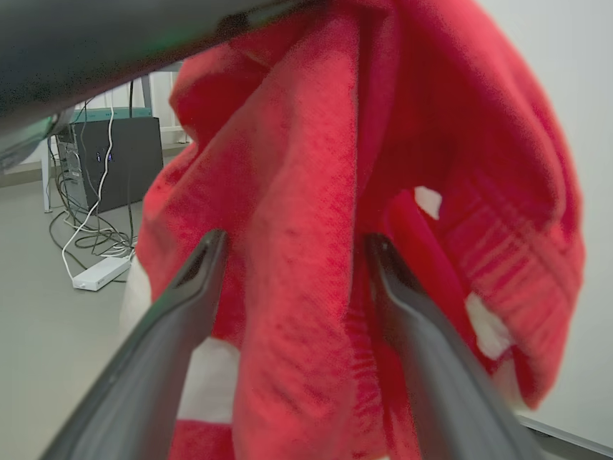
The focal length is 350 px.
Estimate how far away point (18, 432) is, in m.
0.652
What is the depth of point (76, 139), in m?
1.627
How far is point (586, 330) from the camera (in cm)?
53.9
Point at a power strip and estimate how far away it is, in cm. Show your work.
Location: (91, 280)
Endpoints: (77, 288), (126, 258)
Span in pixels = sqrt((126 - 77)**2 + (288 - 258)**2) = 57 px
Real span ~ 18.9 cm
Distance from the camera = focal length * real span / span in pixels = 350 * 18.9 / 57 = 116.1 cm
